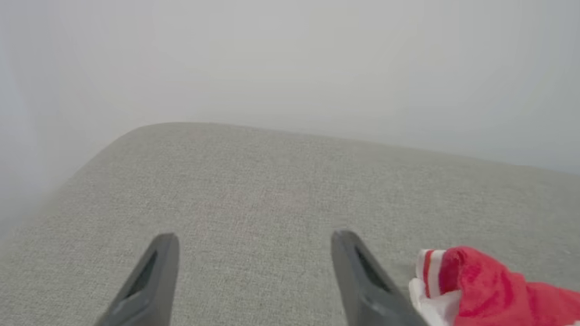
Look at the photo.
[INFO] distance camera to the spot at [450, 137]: 0.63 metres
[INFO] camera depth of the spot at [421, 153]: 0.40 metres
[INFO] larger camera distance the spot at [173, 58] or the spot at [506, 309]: The spot at [173, 58]
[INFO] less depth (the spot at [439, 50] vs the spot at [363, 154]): The spot at [363, 154]
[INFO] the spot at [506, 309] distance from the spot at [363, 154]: 0.21 metres
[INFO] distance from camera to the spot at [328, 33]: 0.58 metres
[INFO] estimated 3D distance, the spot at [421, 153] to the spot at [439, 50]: 0.24 metres
